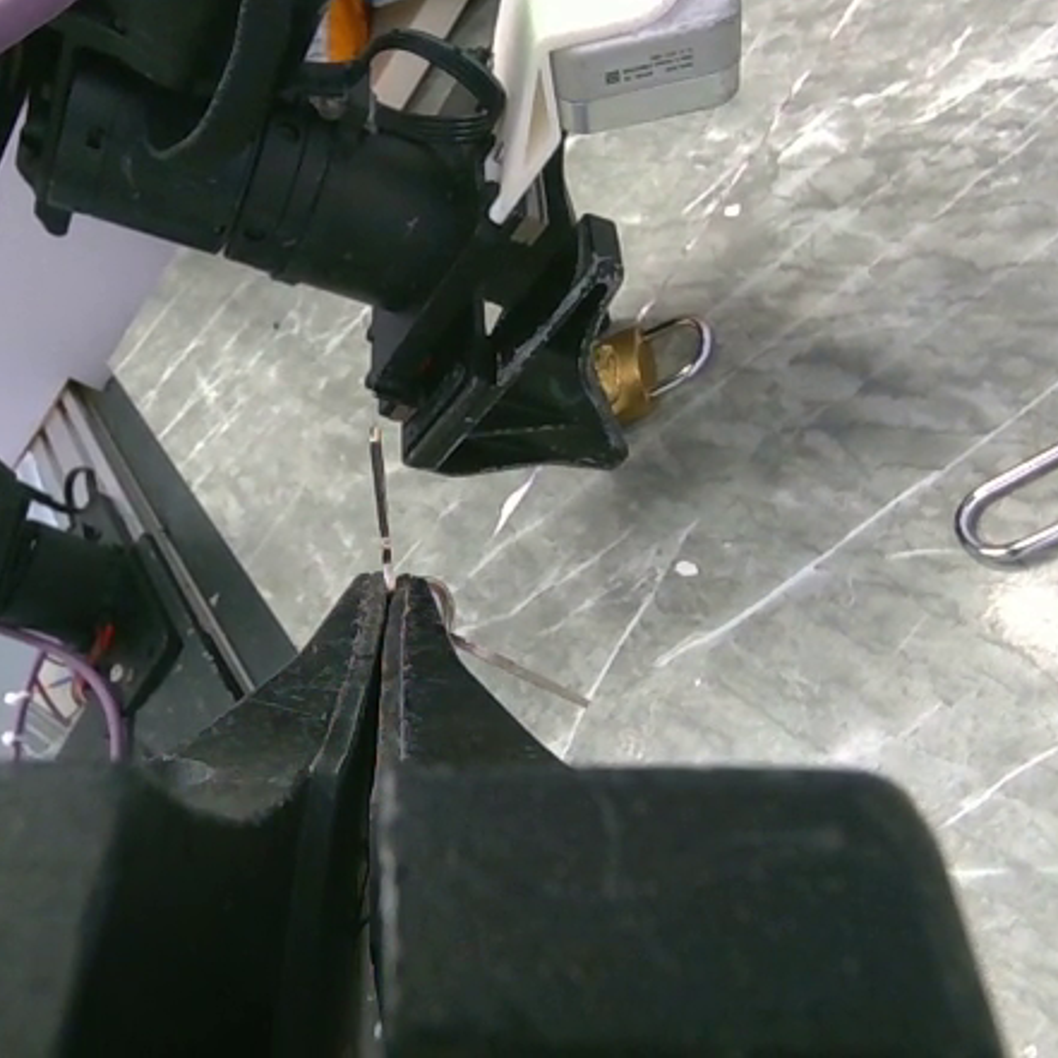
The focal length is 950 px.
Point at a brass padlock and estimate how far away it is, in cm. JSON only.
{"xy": [634, 387], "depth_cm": 34.0}
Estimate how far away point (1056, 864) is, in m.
0.21
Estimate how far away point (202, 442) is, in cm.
59.7
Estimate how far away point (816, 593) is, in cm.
27.2
